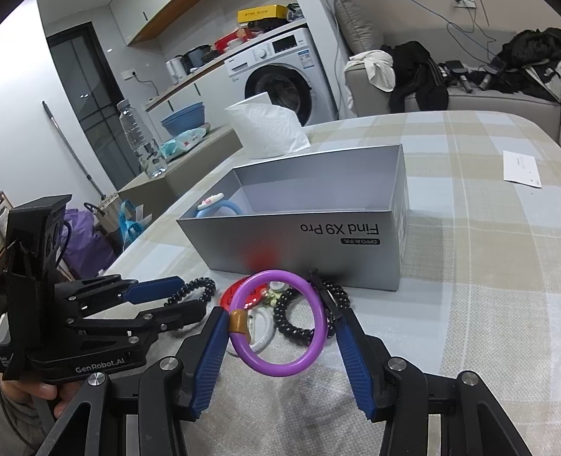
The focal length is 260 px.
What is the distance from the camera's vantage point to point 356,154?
0.204 metres

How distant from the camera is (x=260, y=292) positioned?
18.5cm

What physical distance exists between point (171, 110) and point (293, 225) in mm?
2271

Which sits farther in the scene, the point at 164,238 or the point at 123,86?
the point at 123,86

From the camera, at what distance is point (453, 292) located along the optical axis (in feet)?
0.437

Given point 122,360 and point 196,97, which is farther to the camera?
point 196,97

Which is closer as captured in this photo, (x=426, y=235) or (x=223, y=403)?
(x=223, y=403)

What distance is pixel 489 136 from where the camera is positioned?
0.272 m

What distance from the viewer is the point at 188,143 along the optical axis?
0.657 meters

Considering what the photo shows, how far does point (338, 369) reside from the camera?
12.5 centimetres

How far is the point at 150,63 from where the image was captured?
1.969m

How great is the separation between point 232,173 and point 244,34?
6.422ft

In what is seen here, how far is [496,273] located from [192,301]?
22.0 cm

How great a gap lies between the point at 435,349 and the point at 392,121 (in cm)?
43.5

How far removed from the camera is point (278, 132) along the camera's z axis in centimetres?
45.5

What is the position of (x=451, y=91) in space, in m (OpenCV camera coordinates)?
(0.759, -0.631, 0.850)

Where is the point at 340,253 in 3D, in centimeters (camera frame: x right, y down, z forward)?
(3.7, 1.6, 15.4)
